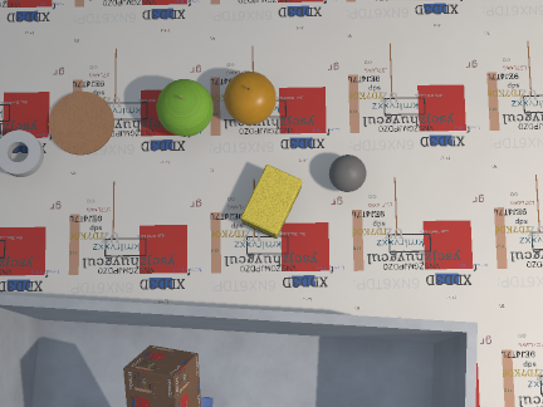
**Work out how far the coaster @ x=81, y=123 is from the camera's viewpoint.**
It's roughly 1.27 meters from the lens.

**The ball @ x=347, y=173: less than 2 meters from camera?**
yes

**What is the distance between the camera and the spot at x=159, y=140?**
It's 1.27 meters away.

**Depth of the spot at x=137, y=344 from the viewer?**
The depth is 1.19 meters.

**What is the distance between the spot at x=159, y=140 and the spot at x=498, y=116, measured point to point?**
0.51 meters

